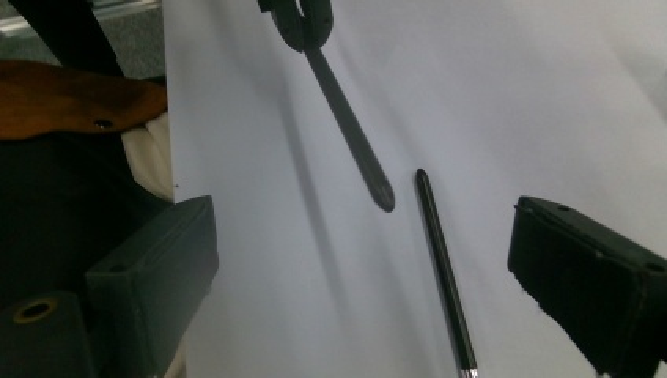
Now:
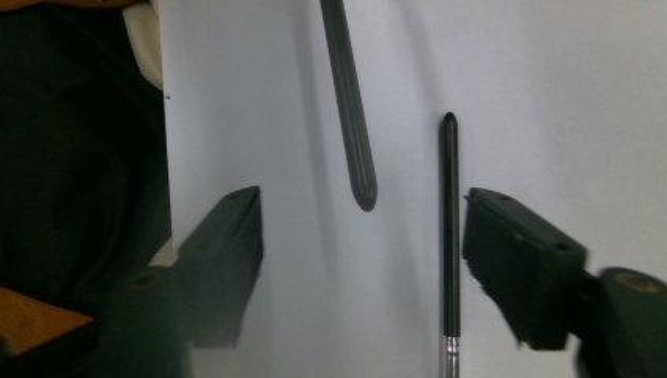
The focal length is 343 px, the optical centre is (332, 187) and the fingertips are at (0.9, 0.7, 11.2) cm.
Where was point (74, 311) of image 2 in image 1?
out of view
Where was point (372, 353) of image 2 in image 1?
out of view
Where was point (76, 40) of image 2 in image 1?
[80, 158]
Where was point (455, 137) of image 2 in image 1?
[429, 187]
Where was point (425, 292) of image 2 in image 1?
[420, 325]
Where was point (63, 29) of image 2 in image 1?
[70, 150]
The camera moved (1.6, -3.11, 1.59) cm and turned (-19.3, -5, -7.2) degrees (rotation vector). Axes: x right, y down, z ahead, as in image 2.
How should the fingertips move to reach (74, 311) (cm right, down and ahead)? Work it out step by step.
Same point in image 1: out of view, so can't triangulate
Depth by eye ≈ 21.8 cm
Right of the camera ≈ -16.6 cm
Down from the camera ≈ 7.9 cm
Offset = (right, down, depth) − fingertips = (-16.6, 7.9, 21.8) − (0.9, 0.7, 11.2) = (-17.5, 7.2, 10.6) cm
Between the fingers? no
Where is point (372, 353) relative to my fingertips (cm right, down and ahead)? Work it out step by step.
Same point in image 1: out of view, so can't triangulate
Depth by eye ≈ 16.3 cm
Right of the camera = (x − centre x) × depth ÷ focal length = (372 − 332) × 16.3 ÷ 343 = 1.9 cm
Down from the camera = (y − centre y) × depth ÷ focal length = (353 − 187) × 16.3 ÷ 343 = 7.9 cm
Offset = (right, down, depth) − fingertips = (1.9, 7.9, 16.3) − (0.9, 0.7, 11.2) = (1.0, 7.2, 5.1) cm
Between the fingers? no
